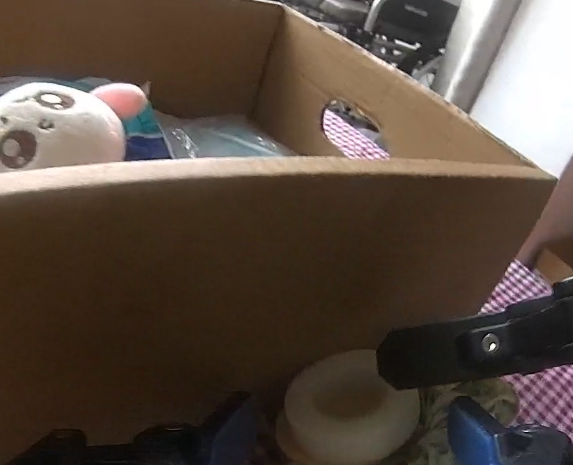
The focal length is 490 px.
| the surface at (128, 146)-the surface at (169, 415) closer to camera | The surface at (169, 415) |
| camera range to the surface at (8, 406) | 4.7 inches |
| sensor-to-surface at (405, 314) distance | 7.2 inches |
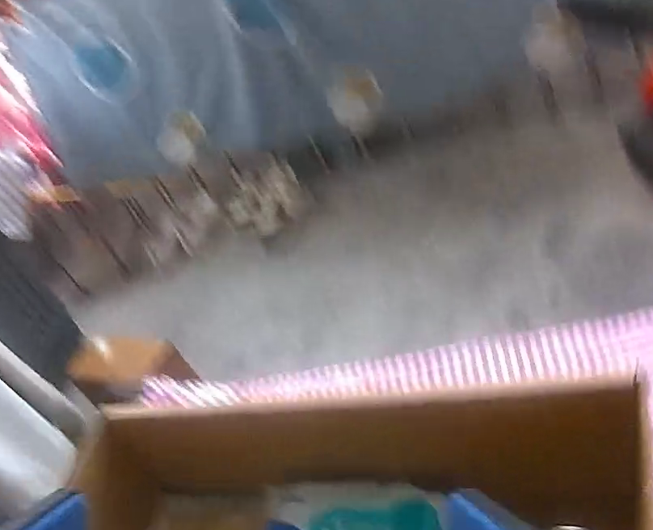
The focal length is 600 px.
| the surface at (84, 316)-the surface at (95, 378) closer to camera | The surface at (95, 378) |
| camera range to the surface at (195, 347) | 56.9 inches |
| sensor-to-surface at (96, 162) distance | 74.3 inches |
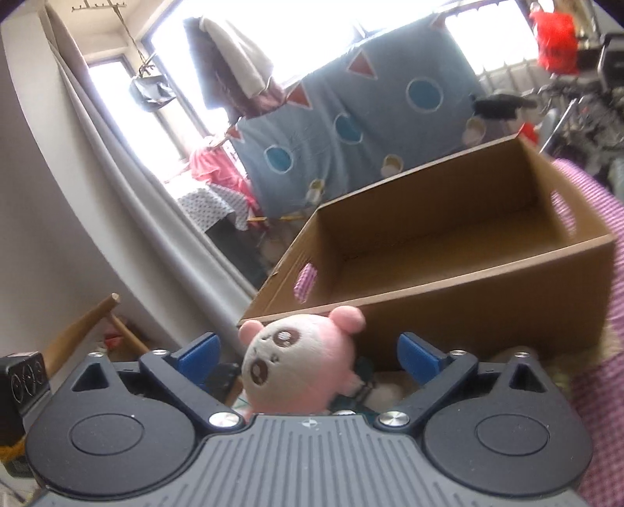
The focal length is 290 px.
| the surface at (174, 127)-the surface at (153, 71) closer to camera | The surface at (153, 71) |
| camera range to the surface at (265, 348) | 7.8 inches |
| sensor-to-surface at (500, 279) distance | 6.2 inches |
